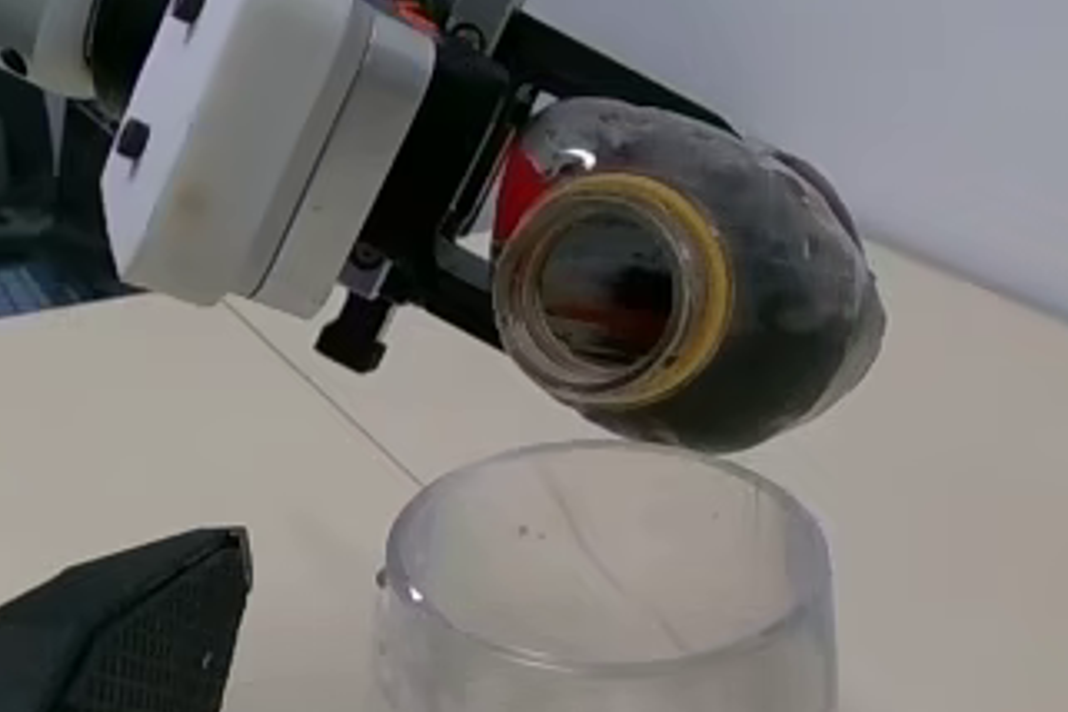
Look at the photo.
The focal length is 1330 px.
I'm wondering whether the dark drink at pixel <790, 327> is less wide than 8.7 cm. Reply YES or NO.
YES
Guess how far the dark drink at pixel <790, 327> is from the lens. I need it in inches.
approx. 7 in
